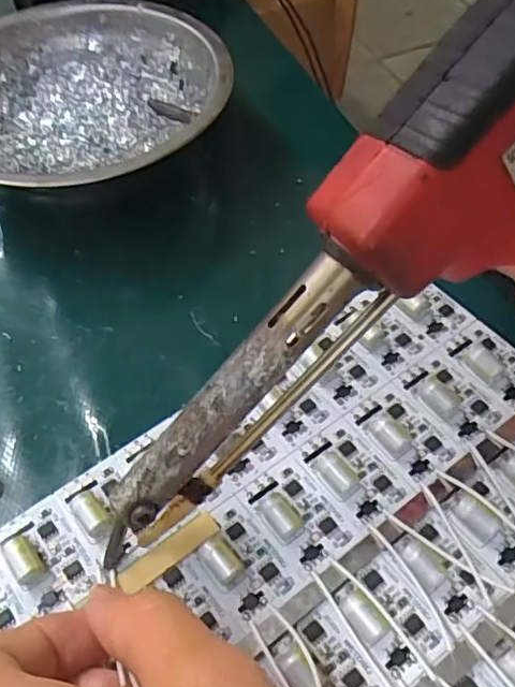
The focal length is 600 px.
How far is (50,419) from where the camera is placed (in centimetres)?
20.3

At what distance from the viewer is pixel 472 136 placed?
12.3 centimetres

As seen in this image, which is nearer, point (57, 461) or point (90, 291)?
point (57, 461)

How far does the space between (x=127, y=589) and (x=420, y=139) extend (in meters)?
0.138

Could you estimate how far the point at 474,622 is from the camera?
0.538 feet

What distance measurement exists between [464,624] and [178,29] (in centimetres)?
27.1

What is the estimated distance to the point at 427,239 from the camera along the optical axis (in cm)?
13.1

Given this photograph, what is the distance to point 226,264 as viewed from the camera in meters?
0.249

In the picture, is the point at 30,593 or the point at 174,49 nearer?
the point at 30,593

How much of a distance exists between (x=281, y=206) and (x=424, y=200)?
0.475 feet

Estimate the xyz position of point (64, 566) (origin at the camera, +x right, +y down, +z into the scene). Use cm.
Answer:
(-5.7, 6.6, 17.1)

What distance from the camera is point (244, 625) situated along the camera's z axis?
16.2cm

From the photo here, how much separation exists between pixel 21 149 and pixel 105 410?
140 millimetres

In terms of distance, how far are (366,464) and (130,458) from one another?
0.076 m

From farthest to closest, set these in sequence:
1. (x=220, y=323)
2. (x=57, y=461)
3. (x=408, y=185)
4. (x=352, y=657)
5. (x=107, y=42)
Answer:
(x=107, y=42)
(x=220, y=323)
(x=57, y=461)
(x=352, y=657)
(x=408, y=185)

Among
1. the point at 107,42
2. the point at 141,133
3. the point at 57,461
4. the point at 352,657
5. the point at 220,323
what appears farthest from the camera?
the point at 107,42

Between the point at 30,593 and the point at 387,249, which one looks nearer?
the point at 387,249

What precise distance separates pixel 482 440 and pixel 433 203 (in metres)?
0.099

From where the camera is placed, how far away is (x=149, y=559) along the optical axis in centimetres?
17.0

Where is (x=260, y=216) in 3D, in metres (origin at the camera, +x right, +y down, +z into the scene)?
(0.001, -0.054, 0.262)

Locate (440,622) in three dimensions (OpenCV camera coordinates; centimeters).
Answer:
(5.1, 7.7, 16.4)

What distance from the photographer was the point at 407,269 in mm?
134

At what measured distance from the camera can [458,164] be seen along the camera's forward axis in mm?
124
